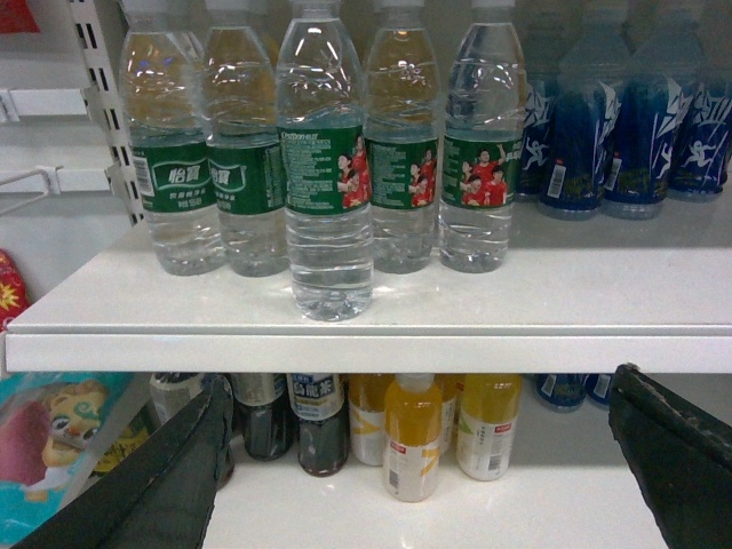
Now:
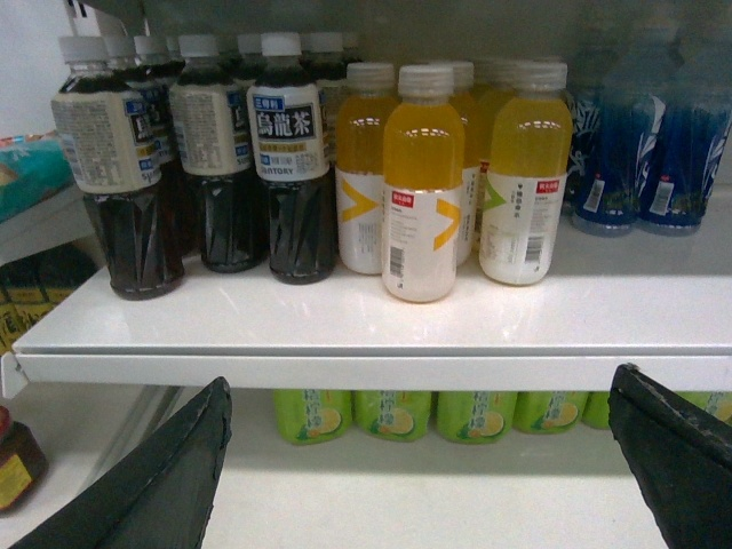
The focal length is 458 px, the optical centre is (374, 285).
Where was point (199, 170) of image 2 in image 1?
[249, 404]
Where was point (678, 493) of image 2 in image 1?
on the gripper
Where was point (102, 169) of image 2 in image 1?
hidden
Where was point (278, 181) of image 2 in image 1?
[308, 420]
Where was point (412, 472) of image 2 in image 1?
out of view
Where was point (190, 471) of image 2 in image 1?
on the gripper
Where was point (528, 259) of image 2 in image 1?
[491, 467]
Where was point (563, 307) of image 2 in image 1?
[515, 505]
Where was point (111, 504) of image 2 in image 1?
on the gripper
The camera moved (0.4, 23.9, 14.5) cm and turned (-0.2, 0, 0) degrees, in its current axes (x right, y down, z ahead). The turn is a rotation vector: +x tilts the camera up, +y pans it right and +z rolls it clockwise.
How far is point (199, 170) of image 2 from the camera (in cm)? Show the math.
In image 1: (249, 404)
Lens distortion: small
Without the rotation = (249, 404) rotated by (0.2, 0, 0) degrees = (249, 402)
Parallax in y = 402 - 170 = 232 px
Pixels from centre = 402 - 285 = 117 px
Depth = (focal length · move down - pixels from centre · move ahead) / parallax = (458 · 23.9 - 117 · 14.5) / 232 = (10946.2 - 1696.5) / 232 = 9249.7 / 232 = 39.9 cm
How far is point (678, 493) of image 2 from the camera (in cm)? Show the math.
In image 1: it moves with the camera, so can't triangulate
Estimated depth ≈ 7.8 cm
